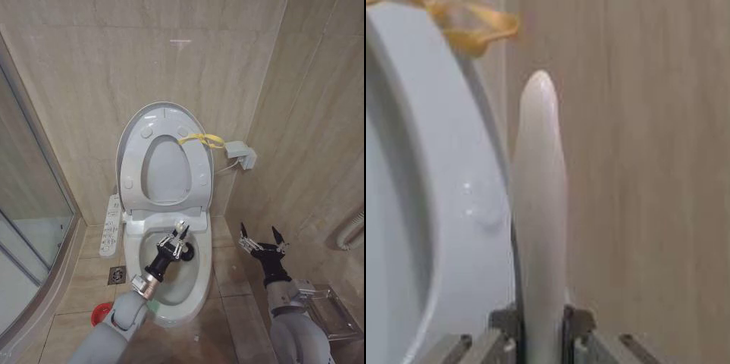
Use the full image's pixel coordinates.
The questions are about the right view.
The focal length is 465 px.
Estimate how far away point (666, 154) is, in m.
0.667
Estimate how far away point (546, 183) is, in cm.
16.8
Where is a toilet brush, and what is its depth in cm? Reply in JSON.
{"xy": [539, 185], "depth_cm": 16.7}
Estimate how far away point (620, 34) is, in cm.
76.1
